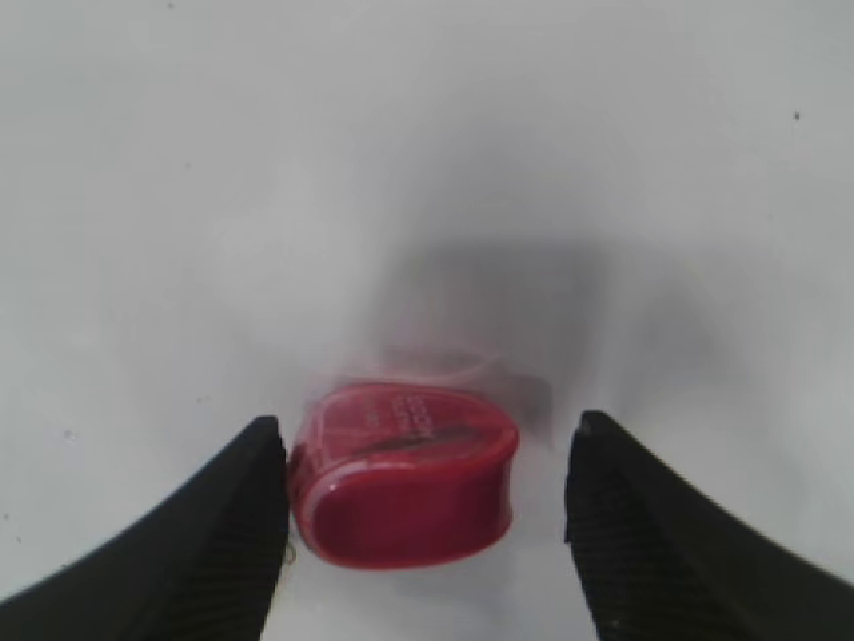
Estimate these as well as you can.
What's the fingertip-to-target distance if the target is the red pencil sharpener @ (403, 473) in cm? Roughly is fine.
~2 cm
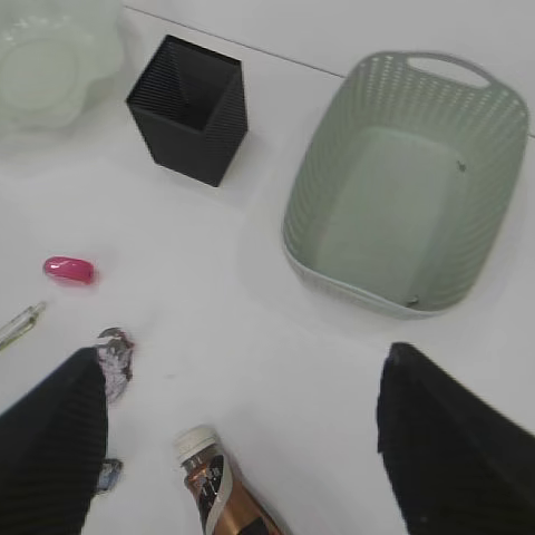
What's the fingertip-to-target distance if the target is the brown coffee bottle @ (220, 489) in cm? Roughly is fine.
~32 cm
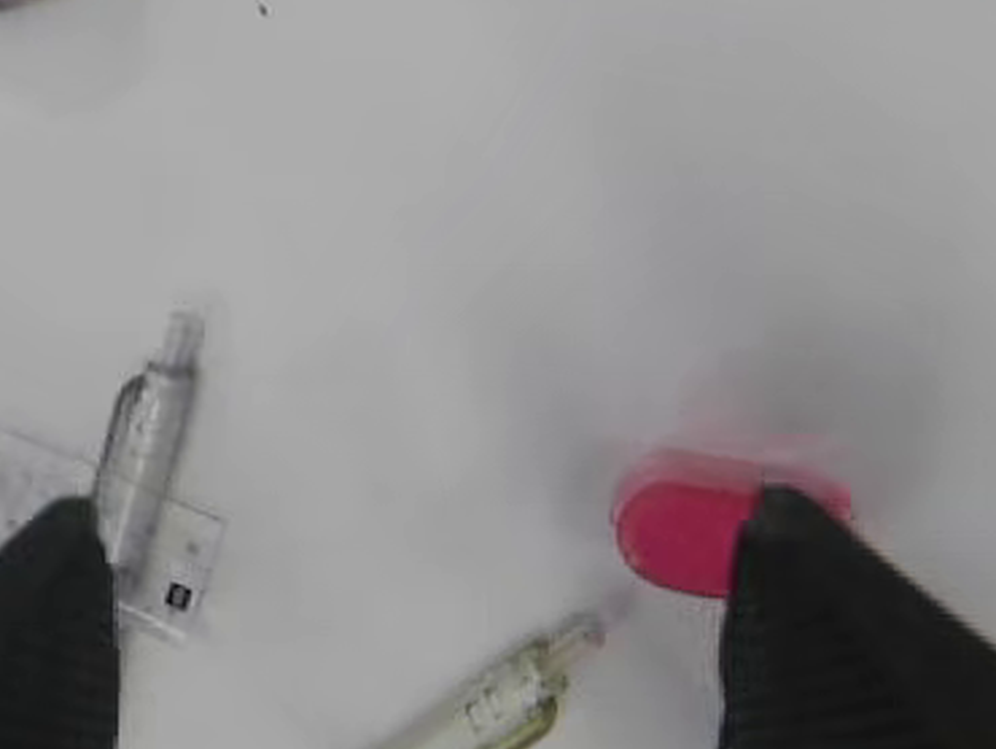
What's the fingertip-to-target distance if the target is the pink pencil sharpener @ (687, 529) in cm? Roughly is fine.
~12 cm
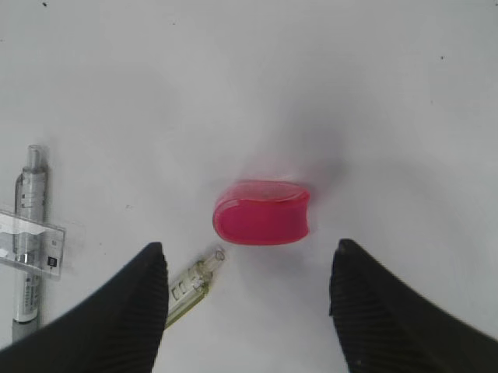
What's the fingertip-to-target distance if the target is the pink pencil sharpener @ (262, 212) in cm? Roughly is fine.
~3 cm
